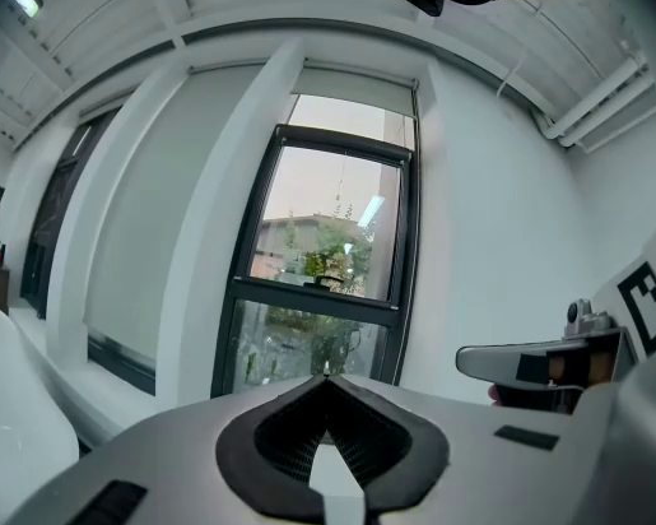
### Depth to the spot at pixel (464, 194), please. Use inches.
23.7 in.

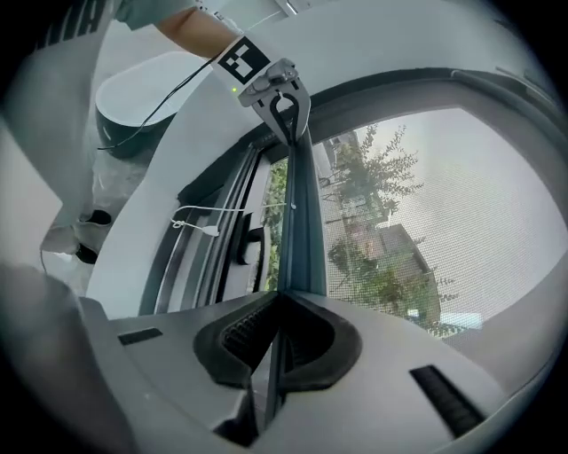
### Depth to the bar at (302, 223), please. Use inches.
5.3 in.

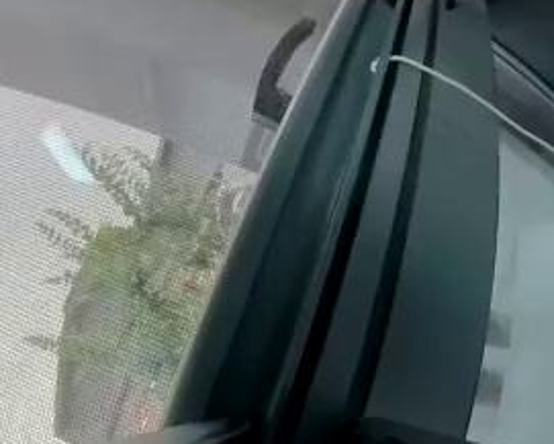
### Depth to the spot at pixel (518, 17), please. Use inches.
13.2 in.

